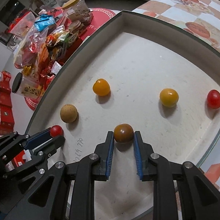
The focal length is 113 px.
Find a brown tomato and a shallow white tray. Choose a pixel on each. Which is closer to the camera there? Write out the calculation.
Brown tomato: at (123, 132), depth: about 11.5 cm
Shallow white tray: at (162, 55), depth: about 14.4 cm
Comparison: 11.5 < 14.4
Closer: brown tomato
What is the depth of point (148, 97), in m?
0.136
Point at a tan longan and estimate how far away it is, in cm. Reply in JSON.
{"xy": [68, 113], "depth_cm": 13.6}
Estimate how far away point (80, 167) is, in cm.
6.4
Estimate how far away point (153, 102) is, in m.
0.133
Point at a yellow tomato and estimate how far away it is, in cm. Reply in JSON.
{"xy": [168, 94], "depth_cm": 11.1}
